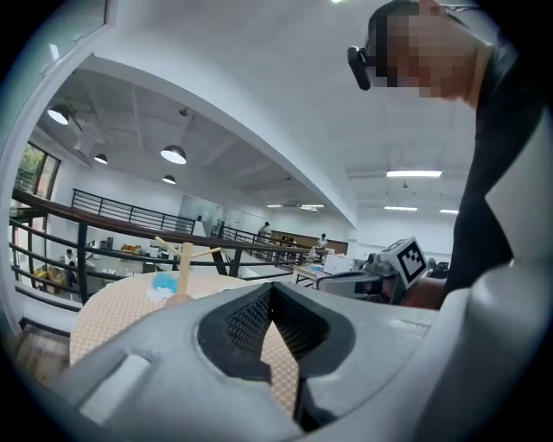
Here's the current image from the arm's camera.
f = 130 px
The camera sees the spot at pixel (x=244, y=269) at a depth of 17 feet.
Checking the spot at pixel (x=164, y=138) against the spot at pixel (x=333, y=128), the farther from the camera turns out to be the spot at pixel (x=164, y=138).
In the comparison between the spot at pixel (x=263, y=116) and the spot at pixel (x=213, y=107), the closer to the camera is the spot at pixel (x=213, y=107).
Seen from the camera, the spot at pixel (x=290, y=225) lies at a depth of 22 feet.
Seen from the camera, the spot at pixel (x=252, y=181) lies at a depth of 20 feet.
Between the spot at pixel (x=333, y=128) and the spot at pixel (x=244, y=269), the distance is 18 feet.
